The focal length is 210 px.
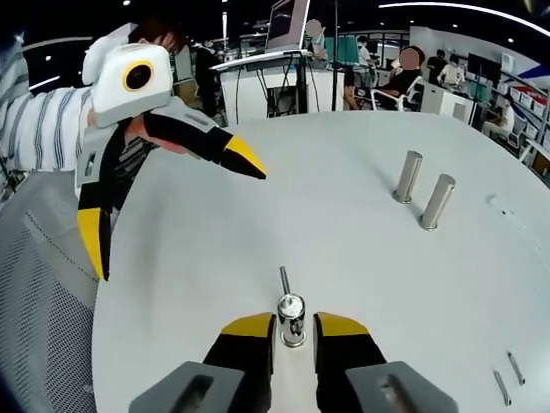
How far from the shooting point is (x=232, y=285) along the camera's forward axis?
170 mm

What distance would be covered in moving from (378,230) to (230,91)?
6.123ft

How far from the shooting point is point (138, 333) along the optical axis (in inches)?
5.22

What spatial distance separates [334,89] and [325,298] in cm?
191.8

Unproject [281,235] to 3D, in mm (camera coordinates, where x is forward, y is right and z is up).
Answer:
(210, 6, -29)

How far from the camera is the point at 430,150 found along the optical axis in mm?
351

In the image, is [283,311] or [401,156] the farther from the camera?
[401,156]

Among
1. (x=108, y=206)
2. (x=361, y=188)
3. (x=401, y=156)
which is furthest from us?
(x=401, y=156)

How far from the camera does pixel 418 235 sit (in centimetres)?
19.0

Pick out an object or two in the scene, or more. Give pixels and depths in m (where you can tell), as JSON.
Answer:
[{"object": "upright metal pin", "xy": [291, 315], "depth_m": 0.092}, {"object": "thin cotter pin", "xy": [285, 280]}]

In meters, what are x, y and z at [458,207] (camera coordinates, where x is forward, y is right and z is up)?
(0.215, 0.256, 0.004)

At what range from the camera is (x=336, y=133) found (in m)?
0.407

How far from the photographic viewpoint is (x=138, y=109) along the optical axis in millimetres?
145

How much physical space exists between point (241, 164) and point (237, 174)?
121 millimetres

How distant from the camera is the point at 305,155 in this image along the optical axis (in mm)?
337

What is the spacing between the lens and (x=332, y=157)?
1.073 ft

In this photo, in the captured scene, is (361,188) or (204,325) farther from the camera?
(361,188)

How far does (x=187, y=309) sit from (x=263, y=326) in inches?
3.82
